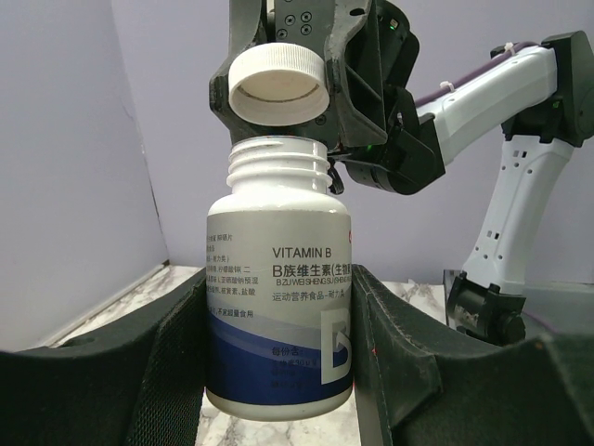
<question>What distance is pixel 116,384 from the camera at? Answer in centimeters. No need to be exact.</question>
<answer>I'd estimate 6 centimeters.</answer>
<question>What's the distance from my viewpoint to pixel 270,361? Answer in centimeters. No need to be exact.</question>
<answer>The camera is 10 centimeters from pixel 270,361.</answer>
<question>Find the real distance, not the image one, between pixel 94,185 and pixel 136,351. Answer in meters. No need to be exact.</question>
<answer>~0.86 meters</answer>
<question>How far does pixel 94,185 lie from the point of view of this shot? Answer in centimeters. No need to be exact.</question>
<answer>About 80 centimeters from the camera.</answer>
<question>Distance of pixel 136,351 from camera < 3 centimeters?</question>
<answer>no</answer>
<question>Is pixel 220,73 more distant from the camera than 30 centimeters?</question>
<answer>no</answer>
